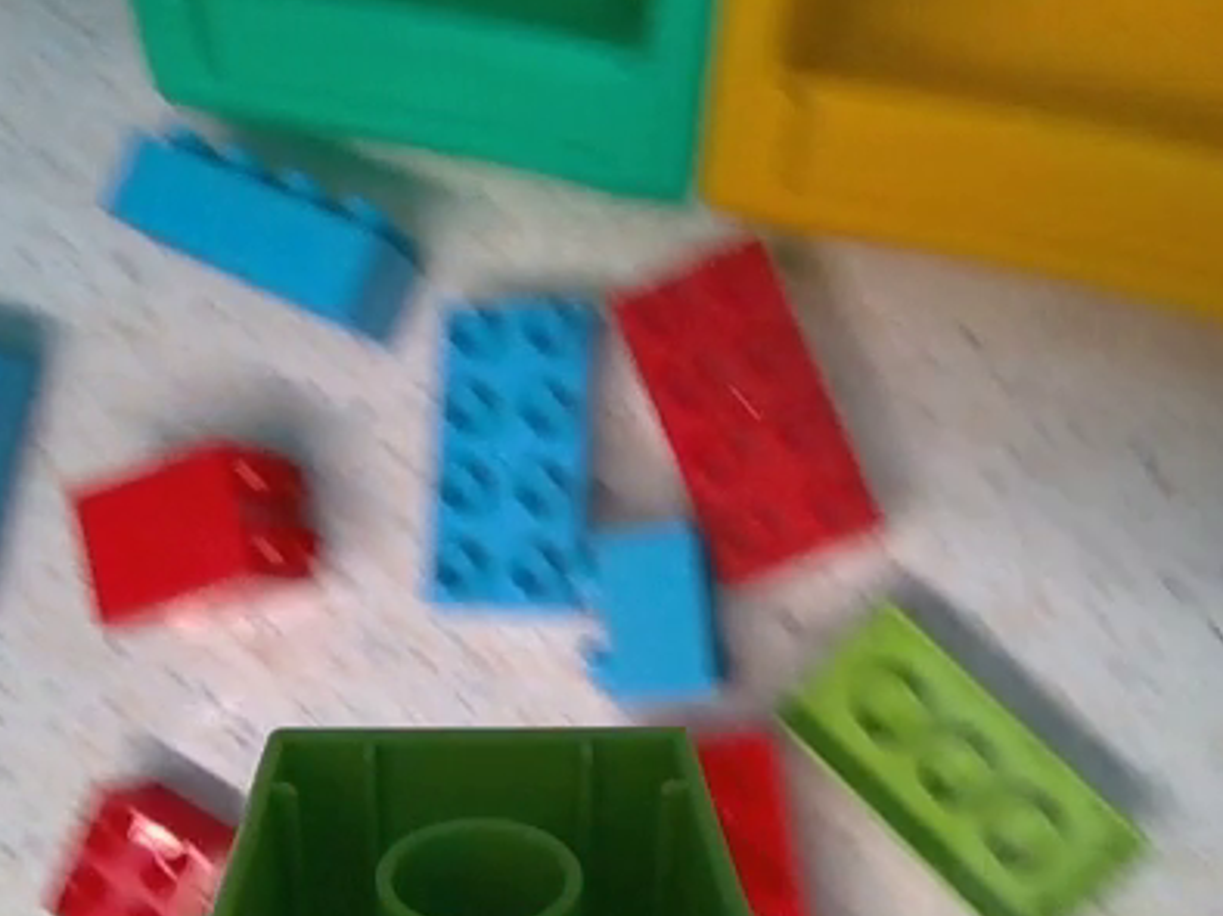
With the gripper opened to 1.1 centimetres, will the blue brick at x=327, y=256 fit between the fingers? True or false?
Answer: false
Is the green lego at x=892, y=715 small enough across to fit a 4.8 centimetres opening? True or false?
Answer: true
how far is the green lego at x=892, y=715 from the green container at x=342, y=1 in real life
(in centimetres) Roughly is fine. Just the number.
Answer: 17
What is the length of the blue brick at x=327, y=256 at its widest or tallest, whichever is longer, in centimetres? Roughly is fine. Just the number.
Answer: 7
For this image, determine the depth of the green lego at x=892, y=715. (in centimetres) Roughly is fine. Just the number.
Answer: 23
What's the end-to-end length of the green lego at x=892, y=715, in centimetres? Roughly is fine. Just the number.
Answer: 6
